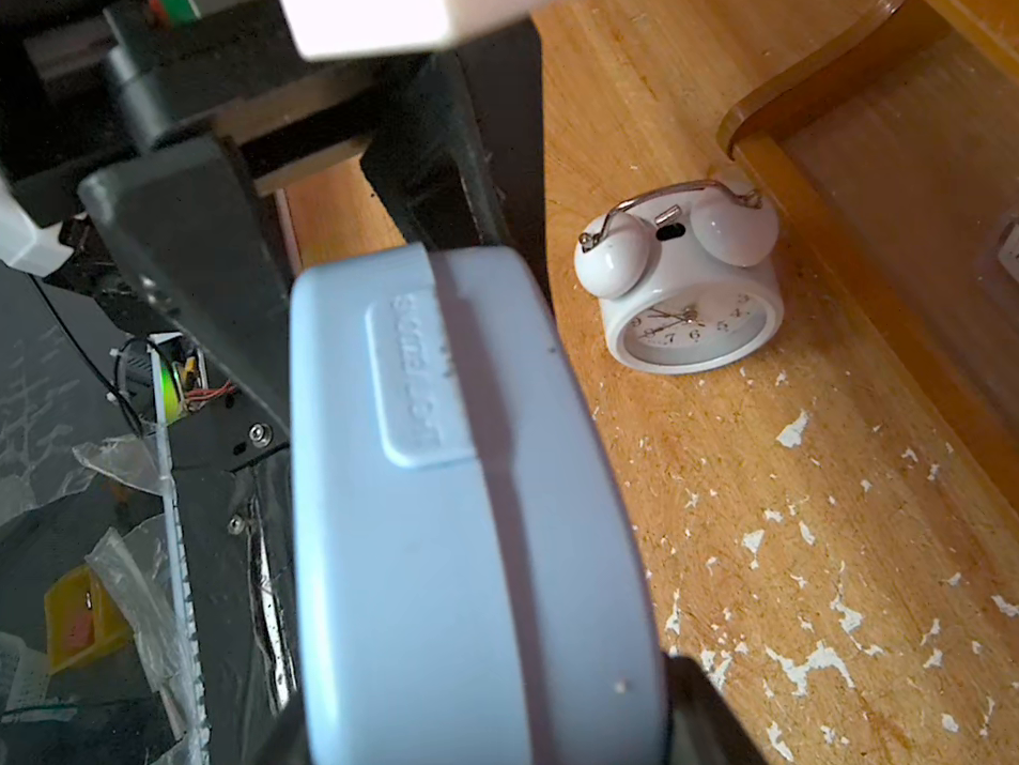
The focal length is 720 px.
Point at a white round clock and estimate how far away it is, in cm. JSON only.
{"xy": [676, 256], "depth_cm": 30.6}
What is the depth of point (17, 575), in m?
0.478
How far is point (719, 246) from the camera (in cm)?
29.6
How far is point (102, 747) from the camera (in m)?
0.412
